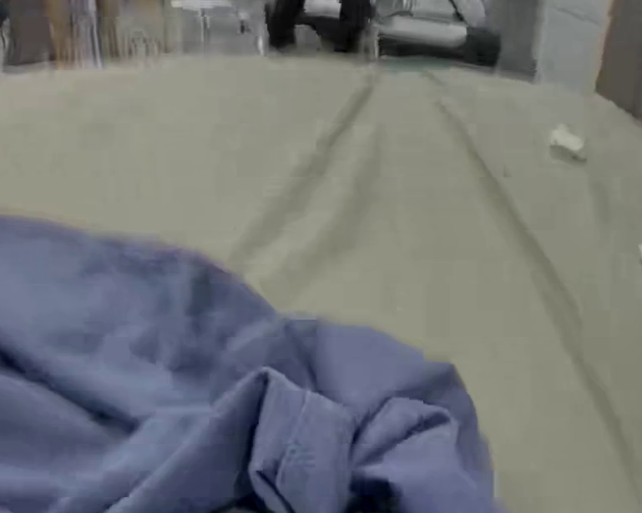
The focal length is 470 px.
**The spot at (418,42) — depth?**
I'd estimate 246.3 cm.

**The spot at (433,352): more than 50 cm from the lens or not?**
No.

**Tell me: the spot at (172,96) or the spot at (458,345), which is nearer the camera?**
Closer: the spot at (458,345)

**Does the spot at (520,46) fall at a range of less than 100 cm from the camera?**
No.

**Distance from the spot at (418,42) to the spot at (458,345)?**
Around 257.7 cm, point to point.

